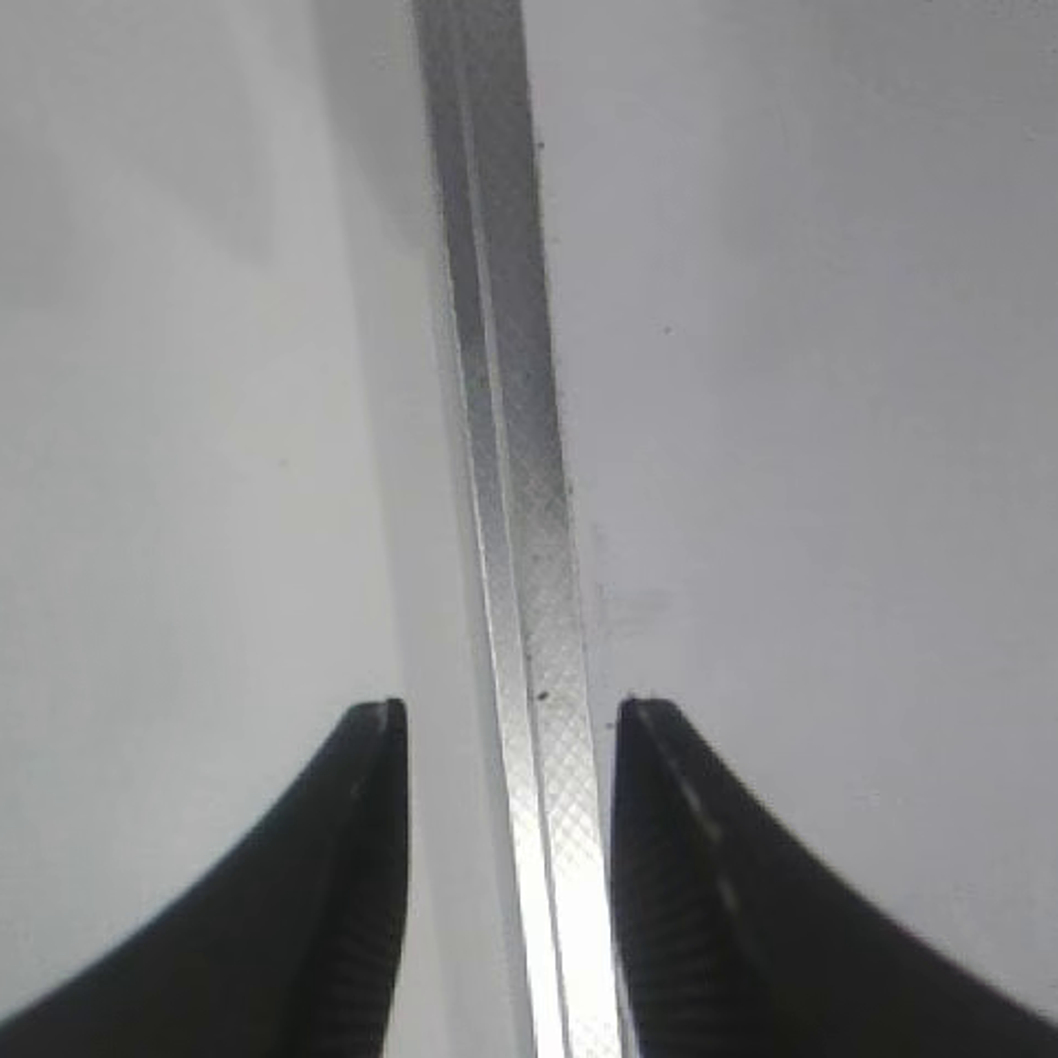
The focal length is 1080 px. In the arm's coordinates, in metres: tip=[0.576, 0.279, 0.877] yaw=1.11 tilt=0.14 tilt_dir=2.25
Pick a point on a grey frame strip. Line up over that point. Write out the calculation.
Grey frame strip: pixel (470, 38)
Spot straight below the gripper: (479, 565)
Error right in the picture ≈ -0.002 m
Error up in the picture ≈ 0.095 m
Picture right, in the arm's axes = (cos(yaw), sin(yaw)) = (cos(1.11), sin(1.11)) = (0.445, 0.896)
Picture up, in the arm's axes = (-sin(yaw), cos(yaw)) = (-0.896, 0.445)
Move = error right * picture right + error up * picture up = -0.002 * (0.445, 0.896) + 0.095 * (-0.896, 0.445) = (-0.086, 0.040) m
New position = tip + move = (0.576, 0.279) + (-0.086, 0.040) = (0.490, 0.319) m
Distance to move = sqrt((-0.086)^2 + 0.040^2) = 0.095 m
Already lined up (within 0.02 m)? 0.095 >= 0.02, so no
